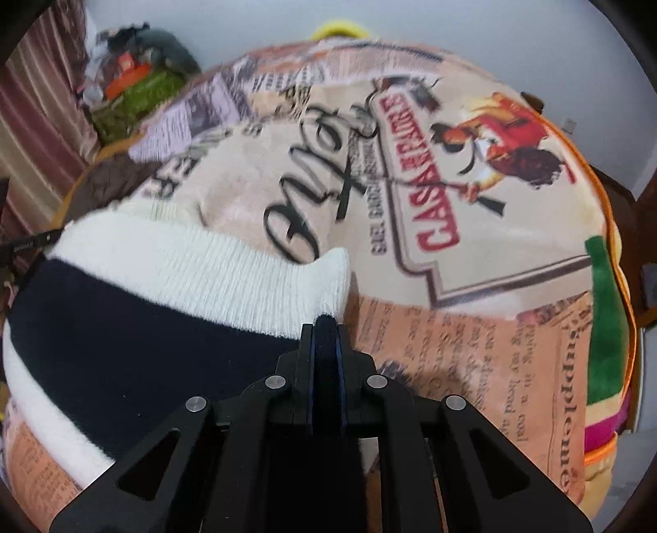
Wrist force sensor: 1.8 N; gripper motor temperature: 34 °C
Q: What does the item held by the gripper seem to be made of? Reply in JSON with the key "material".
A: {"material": "knitted fabric"}
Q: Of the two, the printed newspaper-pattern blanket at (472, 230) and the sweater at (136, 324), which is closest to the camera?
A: sweater
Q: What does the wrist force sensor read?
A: 1.8 N
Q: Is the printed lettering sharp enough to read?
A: Yes, the larger words are
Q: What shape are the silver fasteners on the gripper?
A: Small and round
